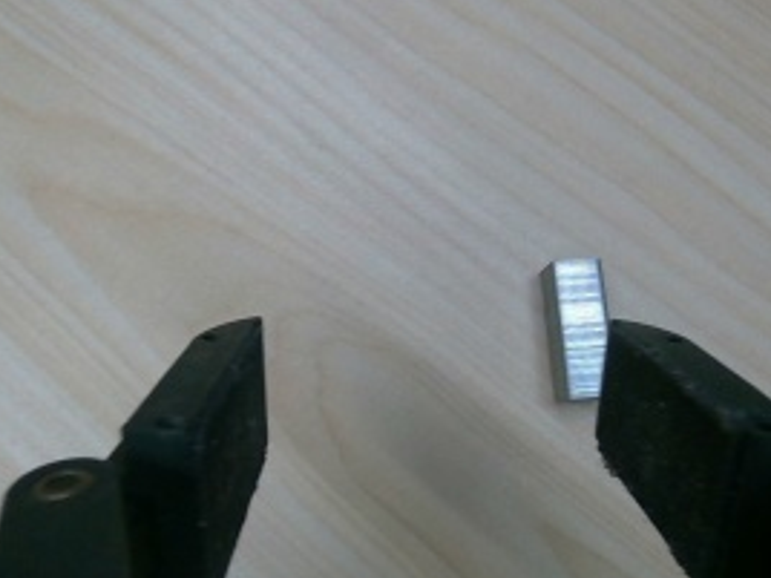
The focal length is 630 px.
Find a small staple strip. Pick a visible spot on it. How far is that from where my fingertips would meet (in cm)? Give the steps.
Where the fingertips would meet: pixel (428, 360), depth ~ 11.2 cm
Small staple strip: pixel (573, 329), depth ~ 15.1 cm
Ahead = object depth - fingertip depth = 15.1 - 11.2 = 3.9 cm
Right of the fingertips ~ 3.8 cm
Down from the fingertips ~ -0.5 cm
Total distance = sqrt(ahead**2 + right**2 + down**2) = sqrt(3.9**2 + 3.8**2 + (-0.5)**2) = 5.5 cm
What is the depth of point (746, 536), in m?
0.070
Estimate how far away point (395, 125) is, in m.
0.170
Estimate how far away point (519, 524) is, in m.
0.151
